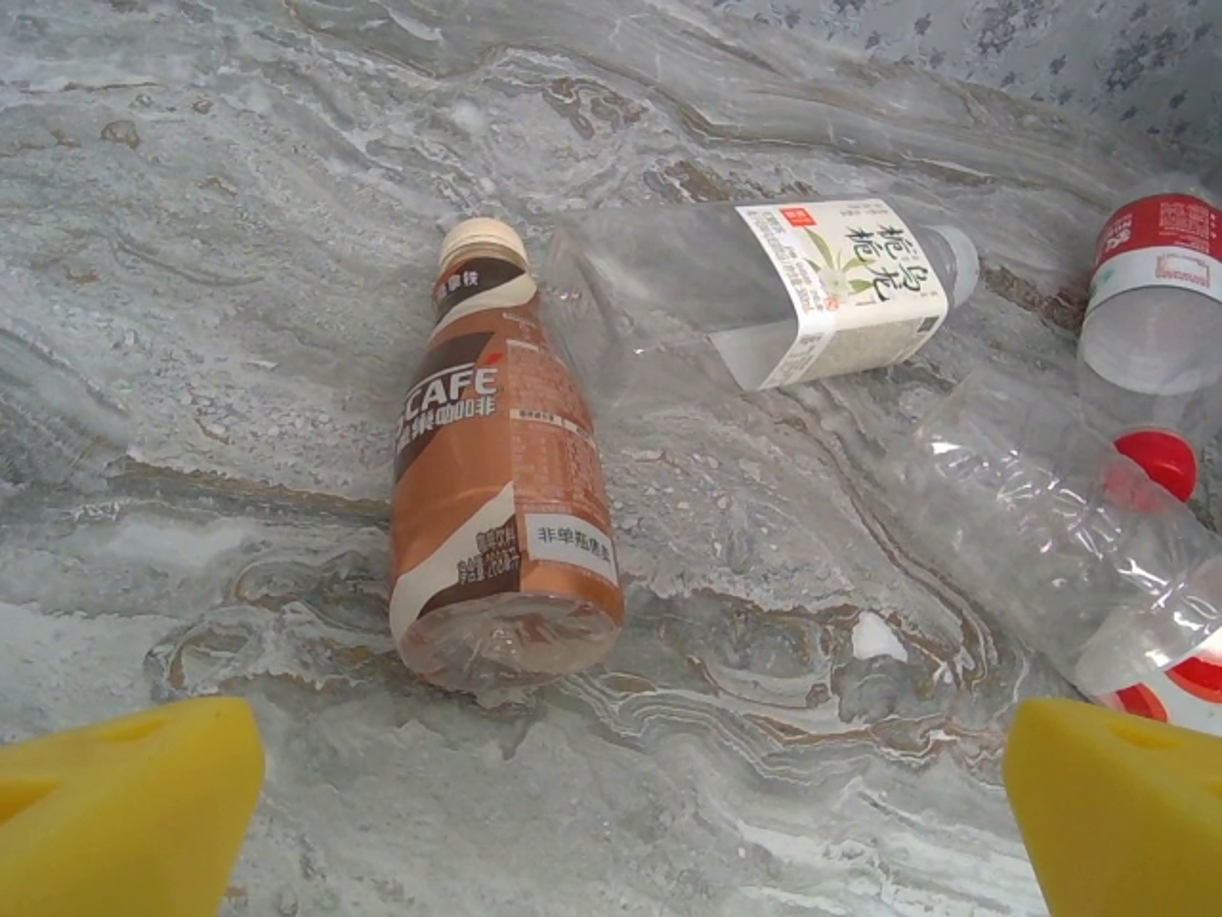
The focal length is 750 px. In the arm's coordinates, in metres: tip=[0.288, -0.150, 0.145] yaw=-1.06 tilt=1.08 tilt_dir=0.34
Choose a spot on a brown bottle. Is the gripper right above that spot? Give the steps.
Brown bottle: at (501, 516)
Where the gripper would land: (484, 860)
Offset right in the picture ~ -0.012 m (measured parallel to the ground, though from here the point appears right of the landing spot)
Offset up in the picture ~ 0.067 m
Picture right, in the arm's axes = (cos(yaw), sin(yaw)) = (cos(-1.06), sin(-1.06)) = (0.489, -0.872)
Picture up, in the arm's axes = (-sin(yaw), cos(yaw)) = (0.872, 0.489)
Move = offset right * picture right + offset up * picture up = -0.012 * (0.489, -0.872) + 0.067 * (0.872, 0.489) = (0.053, 0.043) m
New position = tip + move = (0.288, -0.150) + (0.053, 0.043) = (0.341, -0.107) m
Distance to move = sqrt(0.053**2 + 0.043**2) = 0.068 m
Lined up (within 0.02 m)? 0.068 >= 0.02, so no
